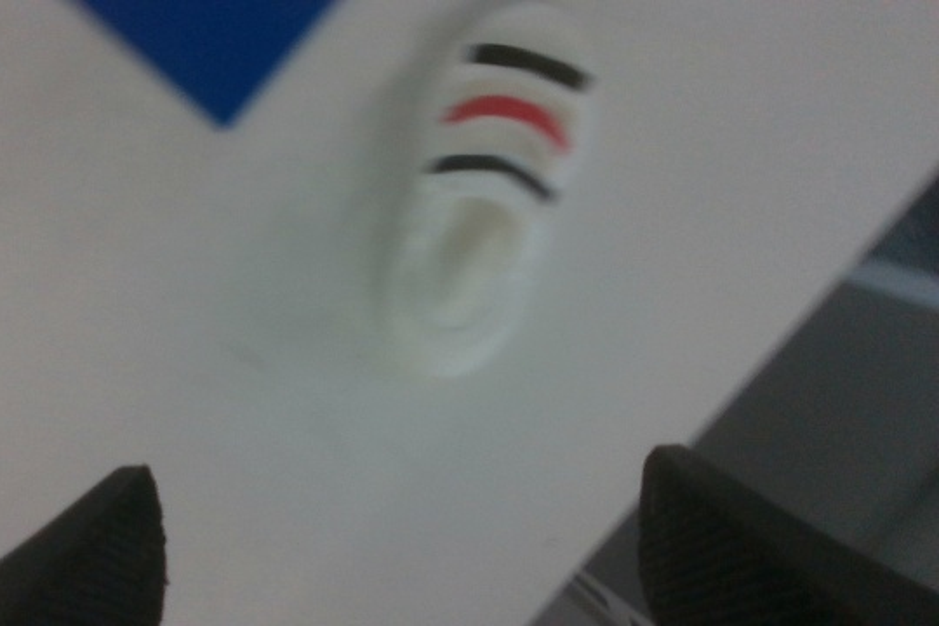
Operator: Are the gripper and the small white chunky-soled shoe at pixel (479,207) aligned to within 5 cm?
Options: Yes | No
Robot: Yes
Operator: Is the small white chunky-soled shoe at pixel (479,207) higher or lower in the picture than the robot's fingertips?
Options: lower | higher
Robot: higher
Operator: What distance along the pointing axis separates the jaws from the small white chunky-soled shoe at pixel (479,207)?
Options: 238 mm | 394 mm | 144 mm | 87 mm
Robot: 144 mm
